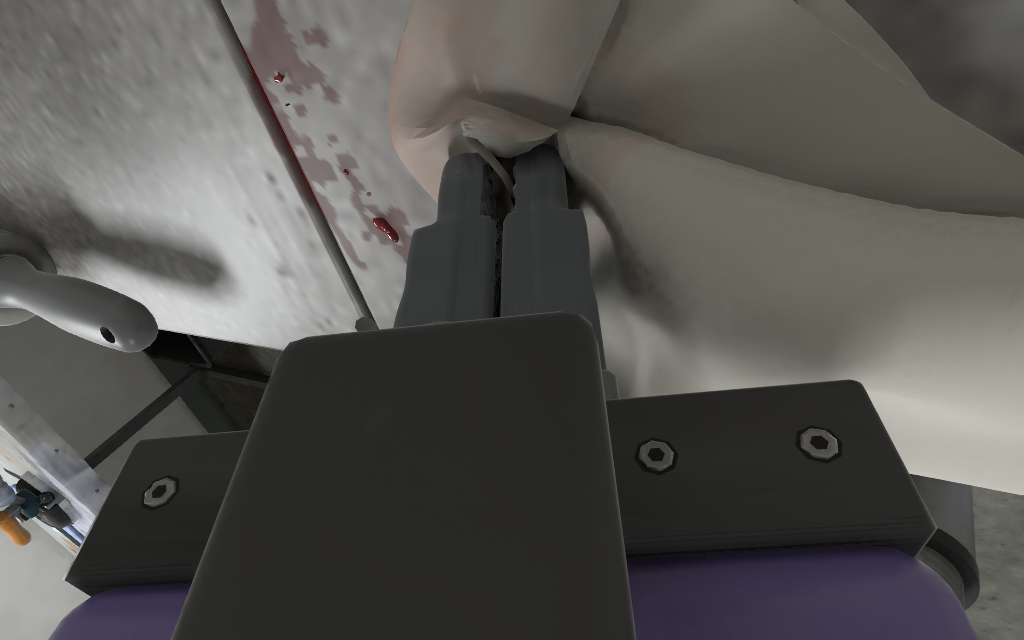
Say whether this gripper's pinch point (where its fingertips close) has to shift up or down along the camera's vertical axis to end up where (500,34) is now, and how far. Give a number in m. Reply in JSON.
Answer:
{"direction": "up", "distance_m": 0.024}

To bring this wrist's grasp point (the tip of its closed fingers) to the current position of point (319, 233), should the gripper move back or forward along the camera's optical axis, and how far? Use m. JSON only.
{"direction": "forward", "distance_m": 0.061}

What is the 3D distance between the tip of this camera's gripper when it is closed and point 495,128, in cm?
2.9

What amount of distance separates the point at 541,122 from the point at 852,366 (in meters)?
0.079

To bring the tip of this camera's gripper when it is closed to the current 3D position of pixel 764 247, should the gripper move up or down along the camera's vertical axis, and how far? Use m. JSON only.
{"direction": "down", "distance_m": 0.019}

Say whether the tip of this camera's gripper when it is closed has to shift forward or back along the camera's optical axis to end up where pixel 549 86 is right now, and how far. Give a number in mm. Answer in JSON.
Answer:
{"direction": "back", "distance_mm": 34}

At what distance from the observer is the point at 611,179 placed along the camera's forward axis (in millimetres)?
126

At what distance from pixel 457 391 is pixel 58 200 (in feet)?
1.104

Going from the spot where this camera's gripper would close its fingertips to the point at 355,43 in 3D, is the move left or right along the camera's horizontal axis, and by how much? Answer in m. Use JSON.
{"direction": "left", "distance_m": 0.040}

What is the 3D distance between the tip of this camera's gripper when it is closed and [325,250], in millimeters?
94

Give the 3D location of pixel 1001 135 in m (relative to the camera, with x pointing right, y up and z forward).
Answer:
(0.086, 0.033, 0.106)

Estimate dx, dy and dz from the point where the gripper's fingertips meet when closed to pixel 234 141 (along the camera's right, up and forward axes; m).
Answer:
(-0.094, 0.029, 0.051)

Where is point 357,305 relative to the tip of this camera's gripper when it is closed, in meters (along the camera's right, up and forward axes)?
(-0.059, -0.026, 0.079)

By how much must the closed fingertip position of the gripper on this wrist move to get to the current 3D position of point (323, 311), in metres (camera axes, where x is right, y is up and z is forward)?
(-0.077, -0.028, 0.092)

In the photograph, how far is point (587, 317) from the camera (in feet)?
0.327

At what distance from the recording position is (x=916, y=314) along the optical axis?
3.83 inches

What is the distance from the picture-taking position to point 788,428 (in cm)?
6.9

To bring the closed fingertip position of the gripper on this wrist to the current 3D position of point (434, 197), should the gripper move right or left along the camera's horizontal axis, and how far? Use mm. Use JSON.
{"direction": "left", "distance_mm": 20}

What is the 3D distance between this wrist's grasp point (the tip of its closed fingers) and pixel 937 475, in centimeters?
13.2

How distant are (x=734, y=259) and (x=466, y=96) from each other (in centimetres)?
6.9
